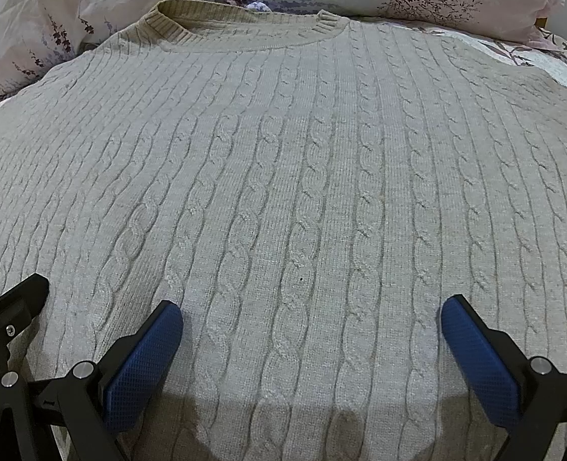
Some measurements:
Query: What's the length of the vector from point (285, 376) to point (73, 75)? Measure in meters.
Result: 0.386 m
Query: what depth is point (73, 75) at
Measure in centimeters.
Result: 27.5 cm
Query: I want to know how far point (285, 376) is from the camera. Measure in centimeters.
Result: 10.2 cm
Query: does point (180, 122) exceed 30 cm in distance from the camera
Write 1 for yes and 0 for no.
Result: 0
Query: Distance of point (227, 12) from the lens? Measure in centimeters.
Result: 28.2 cm
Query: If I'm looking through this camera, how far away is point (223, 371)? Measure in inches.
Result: 4.1 in
